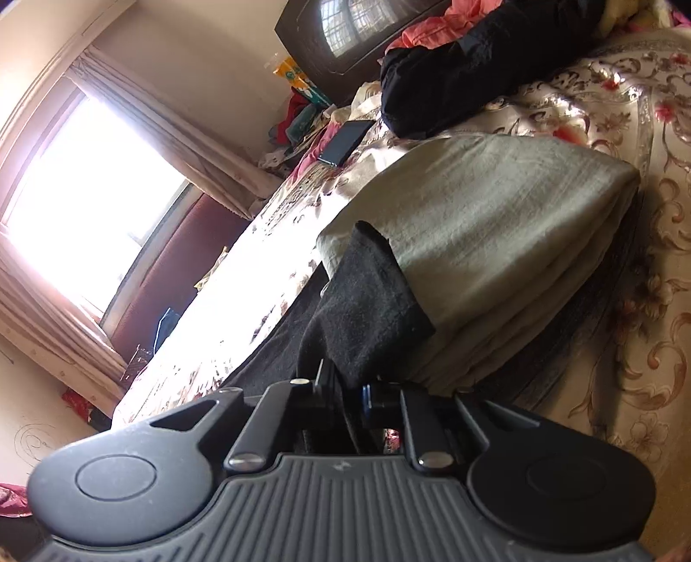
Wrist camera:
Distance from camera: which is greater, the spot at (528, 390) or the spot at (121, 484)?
The spot at (528, 390).
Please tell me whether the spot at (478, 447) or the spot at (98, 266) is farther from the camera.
The spot at (98, 266).
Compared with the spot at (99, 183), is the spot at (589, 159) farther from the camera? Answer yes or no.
No.
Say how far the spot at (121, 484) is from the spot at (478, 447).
74 mm.
